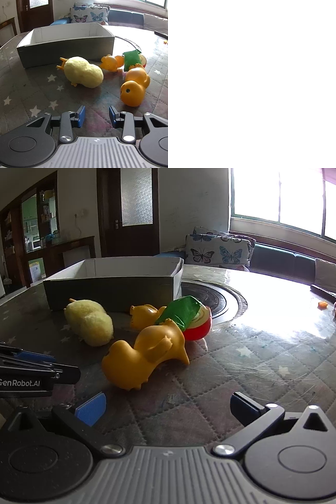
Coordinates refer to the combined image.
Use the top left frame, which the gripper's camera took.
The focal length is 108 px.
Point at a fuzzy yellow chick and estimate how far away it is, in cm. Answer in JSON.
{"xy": [83, 72], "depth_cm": 19.6}
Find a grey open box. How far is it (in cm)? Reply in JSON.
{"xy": [66, 49], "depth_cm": 26.3}
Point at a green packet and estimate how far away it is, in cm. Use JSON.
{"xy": [132, 60], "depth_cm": 24.9}
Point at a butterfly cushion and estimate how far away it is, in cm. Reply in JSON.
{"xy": [89, 15], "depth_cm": 143.7}
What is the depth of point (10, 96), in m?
0.188
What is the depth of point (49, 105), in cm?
18.6
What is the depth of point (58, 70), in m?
0.264
